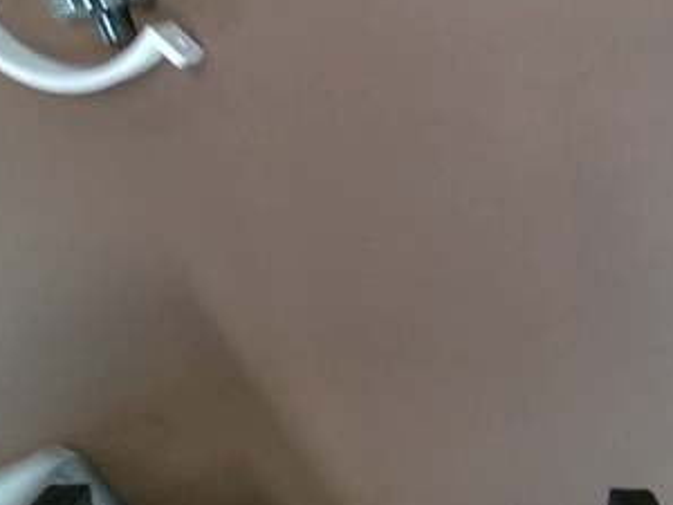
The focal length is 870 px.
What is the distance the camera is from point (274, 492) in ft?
2.033

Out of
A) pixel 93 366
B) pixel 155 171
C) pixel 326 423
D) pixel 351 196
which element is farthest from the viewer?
pixel 93 366

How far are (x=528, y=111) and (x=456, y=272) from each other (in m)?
0.106

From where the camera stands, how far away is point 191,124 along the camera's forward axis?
1.692ft

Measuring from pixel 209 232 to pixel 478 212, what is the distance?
0.554 ft

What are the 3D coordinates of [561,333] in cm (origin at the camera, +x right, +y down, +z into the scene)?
(13.1, 4.7, 50.0)

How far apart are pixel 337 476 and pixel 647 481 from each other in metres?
0.202

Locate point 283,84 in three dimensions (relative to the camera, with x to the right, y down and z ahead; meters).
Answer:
(-0.029, -0.094, 0.487)

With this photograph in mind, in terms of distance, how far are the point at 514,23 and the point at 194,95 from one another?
19.0cm

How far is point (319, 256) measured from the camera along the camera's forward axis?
1.731ft

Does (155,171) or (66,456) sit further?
(66,456)

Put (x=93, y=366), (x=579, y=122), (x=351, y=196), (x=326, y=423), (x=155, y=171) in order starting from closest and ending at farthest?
(x=579, y=122) → (x=351, y=196) → (x=155, y=171) → (x=326, y=423) → (x=93, y=366)

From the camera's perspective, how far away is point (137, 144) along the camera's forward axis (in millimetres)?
533

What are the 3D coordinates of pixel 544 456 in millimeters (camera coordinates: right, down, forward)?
(130, 127, 539)

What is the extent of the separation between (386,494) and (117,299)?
0.726 feet

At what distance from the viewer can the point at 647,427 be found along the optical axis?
0.509 meters

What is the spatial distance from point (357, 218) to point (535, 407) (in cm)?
15.8

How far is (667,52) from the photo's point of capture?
1.366 ft

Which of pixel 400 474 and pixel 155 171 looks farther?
pixel 400 474

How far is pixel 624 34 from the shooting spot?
419 mm

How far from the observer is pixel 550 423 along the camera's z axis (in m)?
0.527

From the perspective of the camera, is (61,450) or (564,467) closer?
(564,467)

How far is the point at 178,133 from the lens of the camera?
0.521m
